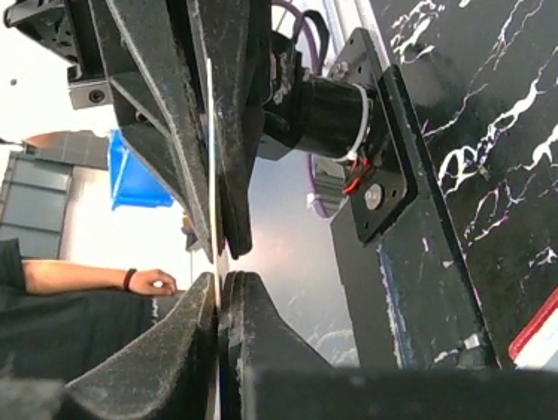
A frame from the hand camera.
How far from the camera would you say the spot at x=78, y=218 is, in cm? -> Roughly 271.4cm from the viewpoint.
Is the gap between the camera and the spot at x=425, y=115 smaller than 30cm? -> no
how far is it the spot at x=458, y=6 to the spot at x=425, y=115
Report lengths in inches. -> I'd say 3.0in.
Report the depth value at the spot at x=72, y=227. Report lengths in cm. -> That's 269.6cm.
